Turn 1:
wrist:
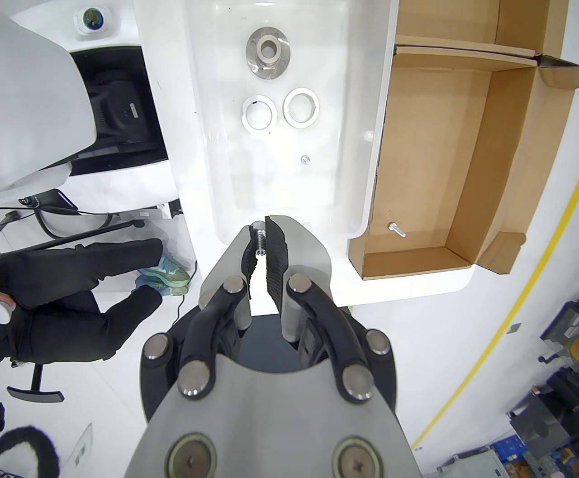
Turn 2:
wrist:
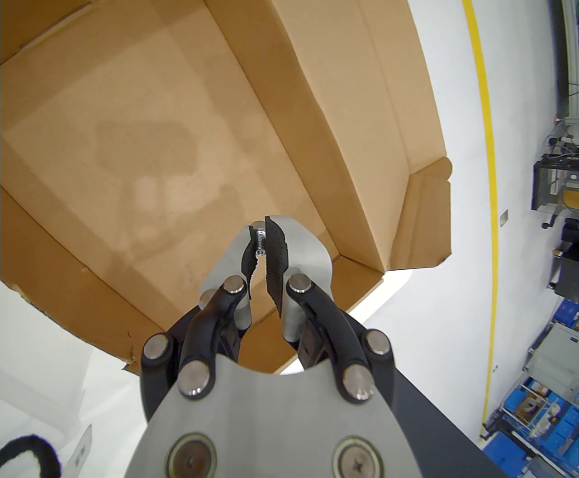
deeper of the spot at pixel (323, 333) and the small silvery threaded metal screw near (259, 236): small silvery threaded metal screw near (259, 236)
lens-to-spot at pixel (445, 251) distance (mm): 209
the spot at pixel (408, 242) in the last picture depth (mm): 231
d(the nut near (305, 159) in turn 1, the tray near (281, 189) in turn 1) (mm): 61
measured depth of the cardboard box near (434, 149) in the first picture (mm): 334
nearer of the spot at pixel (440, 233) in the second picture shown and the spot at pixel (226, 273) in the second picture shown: spot at pixel (226, 273) in the second picture shown
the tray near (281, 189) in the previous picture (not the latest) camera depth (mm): 352
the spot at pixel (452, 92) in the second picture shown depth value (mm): 1136
